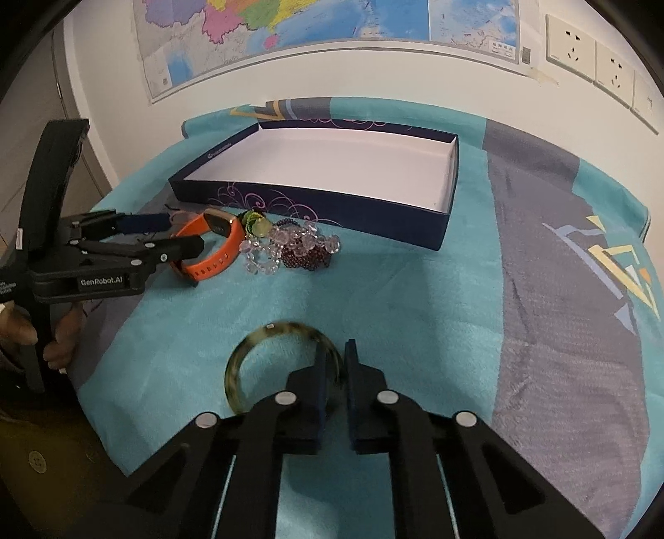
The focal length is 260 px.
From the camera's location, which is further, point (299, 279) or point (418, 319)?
point (299, 279)

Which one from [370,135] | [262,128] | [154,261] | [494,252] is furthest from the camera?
[262,128]

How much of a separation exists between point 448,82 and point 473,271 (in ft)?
1.050

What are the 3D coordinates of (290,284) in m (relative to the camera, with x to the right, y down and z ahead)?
(-0.027, -0.002, 0.161)

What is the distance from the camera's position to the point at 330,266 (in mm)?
167

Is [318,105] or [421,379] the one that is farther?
[318,105]

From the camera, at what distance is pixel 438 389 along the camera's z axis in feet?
0.363

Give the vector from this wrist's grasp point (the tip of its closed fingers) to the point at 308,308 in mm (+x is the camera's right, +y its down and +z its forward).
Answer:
(-15, -24, 20)

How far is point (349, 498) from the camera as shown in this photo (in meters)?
0.083

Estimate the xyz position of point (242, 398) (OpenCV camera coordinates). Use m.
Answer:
(-0.047, 0.058, 0.117)

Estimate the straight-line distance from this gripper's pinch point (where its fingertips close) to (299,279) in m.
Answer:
0.058

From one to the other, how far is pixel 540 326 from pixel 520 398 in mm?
52

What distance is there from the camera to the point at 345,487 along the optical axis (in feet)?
0.283

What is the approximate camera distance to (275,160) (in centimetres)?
28.1

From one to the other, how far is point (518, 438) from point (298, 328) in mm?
135

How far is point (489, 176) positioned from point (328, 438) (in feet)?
0.958

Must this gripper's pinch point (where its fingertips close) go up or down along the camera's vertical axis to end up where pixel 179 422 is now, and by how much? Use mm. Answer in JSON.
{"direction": "down", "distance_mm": 39}

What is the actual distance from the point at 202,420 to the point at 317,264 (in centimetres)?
11.8

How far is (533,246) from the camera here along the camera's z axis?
161mm

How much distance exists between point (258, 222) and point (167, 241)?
2.85 inches

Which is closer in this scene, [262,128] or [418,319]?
[418,319]

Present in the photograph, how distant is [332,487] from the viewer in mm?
87

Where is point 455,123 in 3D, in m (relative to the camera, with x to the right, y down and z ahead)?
(0.182, -0.242, 0.288)

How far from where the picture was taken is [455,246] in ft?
0.549

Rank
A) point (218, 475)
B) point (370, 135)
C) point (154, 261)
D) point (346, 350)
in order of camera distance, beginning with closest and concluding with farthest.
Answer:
point (218, 475)
point (346, 350)
point (154, 261)
point (370, 135)

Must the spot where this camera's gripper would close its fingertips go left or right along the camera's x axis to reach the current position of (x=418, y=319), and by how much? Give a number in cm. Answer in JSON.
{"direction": "right", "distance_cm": 4.6}

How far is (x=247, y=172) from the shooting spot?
270 mm
